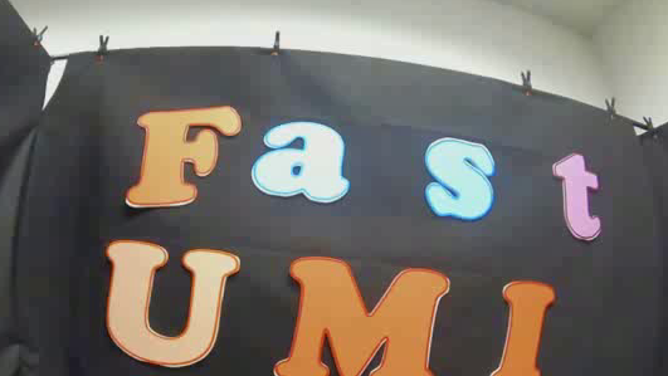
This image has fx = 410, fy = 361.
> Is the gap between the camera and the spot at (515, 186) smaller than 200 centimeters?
yes
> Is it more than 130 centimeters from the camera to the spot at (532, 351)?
no
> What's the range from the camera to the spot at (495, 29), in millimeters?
1283
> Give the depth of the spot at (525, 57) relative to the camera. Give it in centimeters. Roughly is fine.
125
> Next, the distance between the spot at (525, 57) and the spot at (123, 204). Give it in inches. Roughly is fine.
54
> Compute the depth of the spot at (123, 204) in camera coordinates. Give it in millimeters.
859
